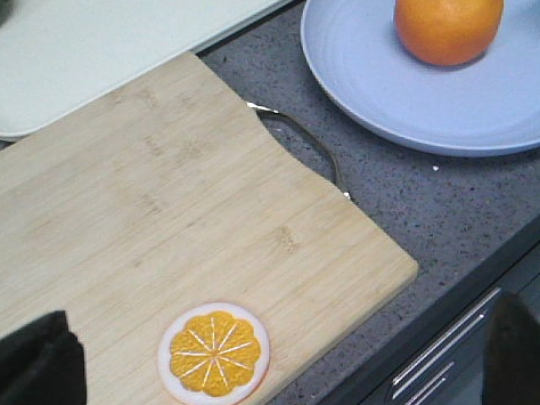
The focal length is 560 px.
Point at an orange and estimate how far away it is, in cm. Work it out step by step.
Position in the image: (446, 25)
Edge pixels: (395, 27), (498, 27)
Size in the image = 498 - 395 = 103 px
Physical size: about 6.9 cm
Distance from the camera = focal length * physical size / size in the image = 560 * 6.9 / 103 = 37.5 cm
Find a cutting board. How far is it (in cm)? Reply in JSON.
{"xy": [154, 204], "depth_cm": 34.5}
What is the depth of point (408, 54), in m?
0.428
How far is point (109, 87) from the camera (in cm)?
41.7
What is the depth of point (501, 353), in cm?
9.6
